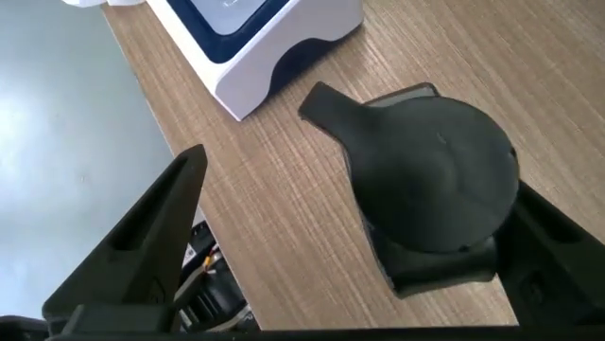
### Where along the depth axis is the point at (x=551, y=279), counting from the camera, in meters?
~0.073 meters

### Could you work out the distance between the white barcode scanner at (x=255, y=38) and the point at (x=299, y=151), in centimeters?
~7.8 centimeters

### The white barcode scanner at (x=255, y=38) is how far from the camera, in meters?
~0.162 meters

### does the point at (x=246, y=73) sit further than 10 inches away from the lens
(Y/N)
N

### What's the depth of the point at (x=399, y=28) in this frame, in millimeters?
~210 millimeters

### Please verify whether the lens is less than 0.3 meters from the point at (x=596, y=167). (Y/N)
Y

